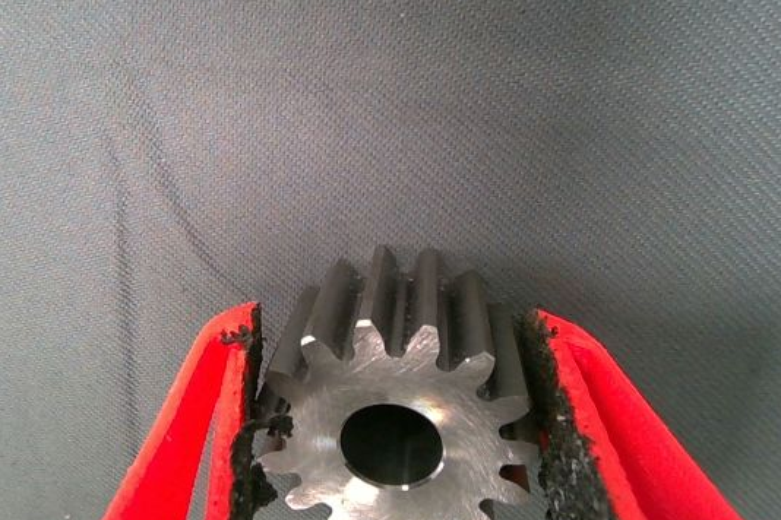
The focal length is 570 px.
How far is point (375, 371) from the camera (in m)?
0.08
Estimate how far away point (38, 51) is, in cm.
10.1
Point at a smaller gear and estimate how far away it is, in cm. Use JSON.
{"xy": [398, 421], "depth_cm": 8.5}
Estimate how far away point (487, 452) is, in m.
0.08
